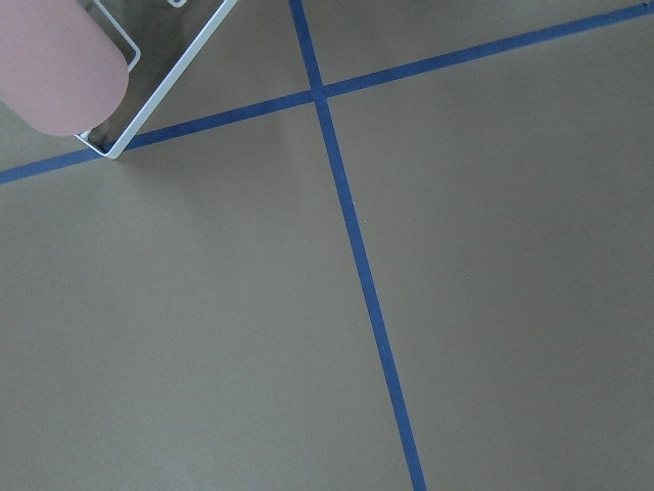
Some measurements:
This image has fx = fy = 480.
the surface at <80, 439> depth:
0.377 m.
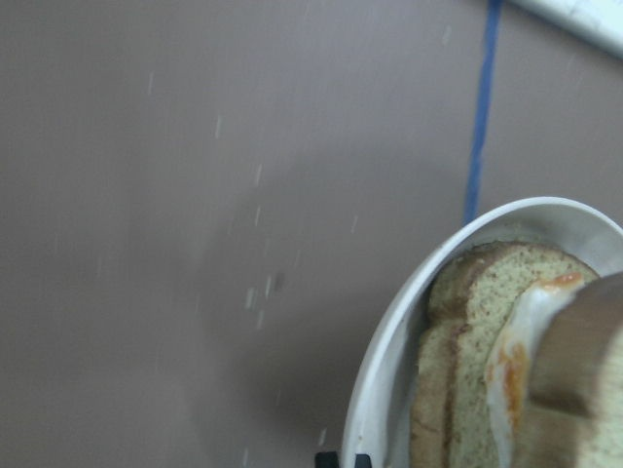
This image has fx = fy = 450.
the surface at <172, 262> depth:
0.189 m.
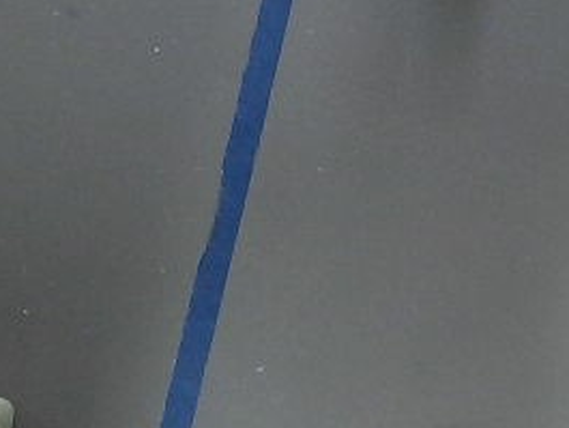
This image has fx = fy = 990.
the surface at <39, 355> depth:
0.334 m.
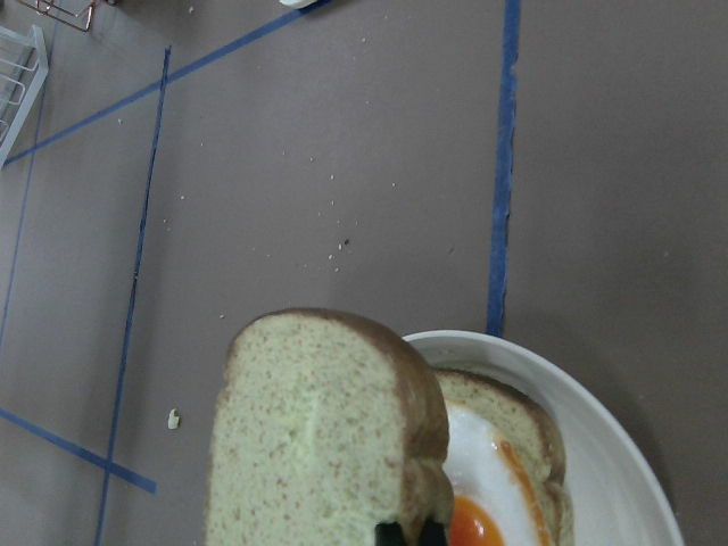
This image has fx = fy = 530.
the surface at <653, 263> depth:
0.227 m.
